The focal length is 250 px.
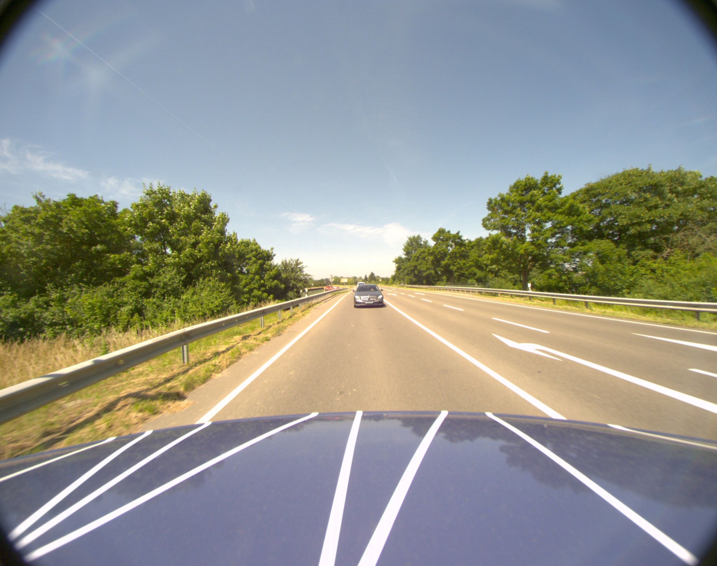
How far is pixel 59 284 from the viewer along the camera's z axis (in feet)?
37.0

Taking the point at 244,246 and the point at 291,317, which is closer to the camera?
the point at 291,317

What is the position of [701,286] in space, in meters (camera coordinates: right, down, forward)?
(14.51, 0.03, 10.70)

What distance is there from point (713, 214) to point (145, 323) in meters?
36.3

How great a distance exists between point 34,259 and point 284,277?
21.5 m

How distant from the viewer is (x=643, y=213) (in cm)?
1589

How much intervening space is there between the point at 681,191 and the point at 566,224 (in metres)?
7.22

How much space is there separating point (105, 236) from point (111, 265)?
4.90 ft

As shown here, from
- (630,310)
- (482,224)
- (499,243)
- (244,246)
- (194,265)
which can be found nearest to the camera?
(630,310)

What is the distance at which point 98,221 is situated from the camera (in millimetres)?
11961

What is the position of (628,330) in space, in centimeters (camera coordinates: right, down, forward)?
(817, 135, 768)

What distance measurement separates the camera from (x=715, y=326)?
8.57 m

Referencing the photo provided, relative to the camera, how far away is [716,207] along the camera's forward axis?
50.4 ft

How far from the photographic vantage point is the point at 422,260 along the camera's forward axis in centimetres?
5054

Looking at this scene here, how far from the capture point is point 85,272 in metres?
12.6

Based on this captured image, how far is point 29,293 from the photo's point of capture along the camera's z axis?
11.0 metres

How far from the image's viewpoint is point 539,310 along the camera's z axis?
41.6 feet

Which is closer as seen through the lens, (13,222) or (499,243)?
(13,222)

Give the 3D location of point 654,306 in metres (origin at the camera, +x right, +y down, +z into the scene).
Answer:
(10.86, 0.78, 9.27)

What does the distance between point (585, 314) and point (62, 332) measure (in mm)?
21846

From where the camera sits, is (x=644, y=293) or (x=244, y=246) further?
(x=244, y=246)

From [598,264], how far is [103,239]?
89.8 feet

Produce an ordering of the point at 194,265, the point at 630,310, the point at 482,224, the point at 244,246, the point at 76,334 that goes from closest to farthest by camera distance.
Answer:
the point at 76,334, the point at 630,310, the point at 194,265, the point at 482,224, the point at 244,246
